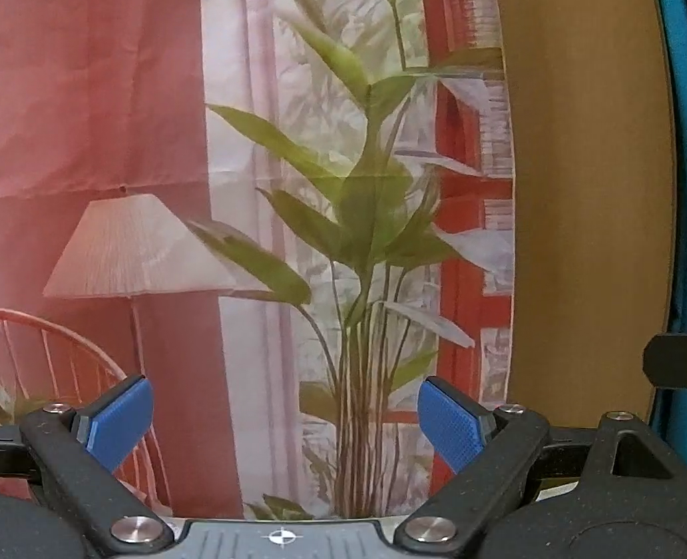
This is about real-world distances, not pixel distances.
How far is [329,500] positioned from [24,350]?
485mm

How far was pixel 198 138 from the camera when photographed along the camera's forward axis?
1.736ft

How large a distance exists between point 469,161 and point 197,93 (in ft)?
1.117

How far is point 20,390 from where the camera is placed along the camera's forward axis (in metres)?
0.557

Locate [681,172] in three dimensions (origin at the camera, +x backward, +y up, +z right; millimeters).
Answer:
(-628, 156, 532)

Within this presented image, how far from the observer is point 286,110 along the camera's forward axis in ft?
1.789

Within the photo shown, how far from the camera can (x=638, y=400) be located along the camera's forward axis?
2.343 feet

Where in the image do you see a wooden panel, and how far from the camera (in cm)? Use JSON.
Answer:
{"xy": [579, 148], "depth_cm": 65.2}

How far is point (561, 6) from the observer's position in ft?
1.972

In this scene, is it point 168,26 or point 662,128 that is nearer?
point 168,26

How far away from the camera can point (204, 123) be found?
0.527 meters

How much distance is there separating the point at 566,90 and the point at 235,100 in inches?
18.37

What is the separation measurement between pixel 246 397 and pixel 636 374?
0.619m

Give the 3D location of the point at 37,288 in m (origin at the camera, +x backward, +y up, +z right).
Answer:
(-0.525, -0.014, -0.371)

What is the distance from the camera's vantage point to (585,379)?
0.730 metres

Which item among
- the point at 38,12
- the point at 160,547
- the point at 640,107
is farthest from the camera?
the point at 640,107

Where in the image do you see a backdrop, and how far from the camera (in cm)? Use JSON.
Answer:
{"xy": [93, 114], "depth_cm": 49.5}

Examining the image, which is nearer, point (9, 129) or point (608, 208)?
point (9, 129)

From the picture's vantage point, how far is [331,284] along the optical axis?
60.5cm
